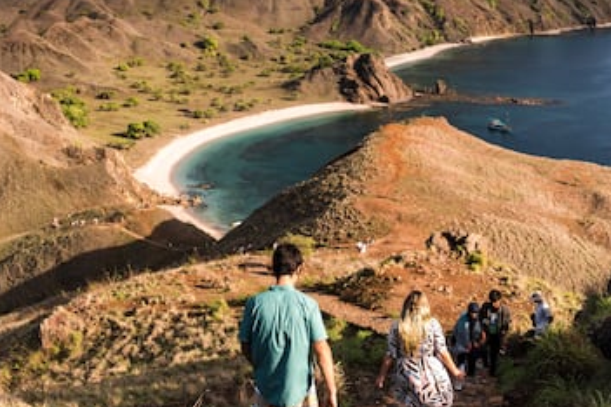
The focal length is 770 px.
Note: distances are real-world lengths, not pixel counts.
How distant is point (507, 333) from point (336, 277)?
30.6 ft

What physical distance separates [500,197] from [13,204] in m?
40.3

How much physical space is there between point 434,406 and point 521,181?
36624 millimetres

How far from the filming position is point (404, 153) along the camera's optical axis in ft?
137

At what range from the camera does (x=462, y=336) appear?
45.3ft

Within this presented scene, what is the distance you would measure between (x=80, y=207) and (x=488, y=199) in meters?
36.0

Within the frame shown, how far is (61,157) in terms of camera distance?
6953cm

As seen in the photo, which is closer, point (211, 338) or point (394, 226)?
point (211, 338)

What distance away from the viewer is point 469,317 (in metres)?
13.7

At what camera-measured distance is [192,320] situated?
68.7 feet

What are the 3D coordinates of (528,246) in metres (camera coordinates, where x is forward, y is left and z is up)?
(35.47, -10.13, -1.92)

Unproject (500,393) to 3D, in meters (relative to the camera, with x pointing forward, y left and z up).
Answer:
(12.37, -3.07, -3.00)

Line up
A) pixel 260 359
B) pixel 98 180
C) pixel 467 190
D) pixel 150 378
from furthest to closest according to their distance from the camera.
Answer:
pixel 98 180 > pixel 467 190 > pixel 150 378 > pixel 260 359

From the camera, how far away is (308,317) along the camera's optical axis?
761cm

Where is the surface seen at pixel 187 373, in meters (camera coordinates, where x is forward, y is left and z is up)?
(17.28, 2.64, -3.76)

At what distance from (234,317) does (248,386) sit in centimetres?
710

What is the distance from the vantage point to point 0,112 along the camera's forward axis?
72834mm

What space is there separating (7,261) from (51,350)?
29.9 m

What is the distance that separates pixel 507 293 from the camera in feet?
70.6

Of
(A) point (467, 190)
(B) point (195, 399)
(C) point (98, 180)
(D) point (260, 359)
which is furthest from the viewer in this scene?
(C) point (98, 180)

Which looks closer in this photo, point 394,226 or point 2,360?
point 2,360

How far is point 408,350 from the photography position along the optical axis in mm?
9674
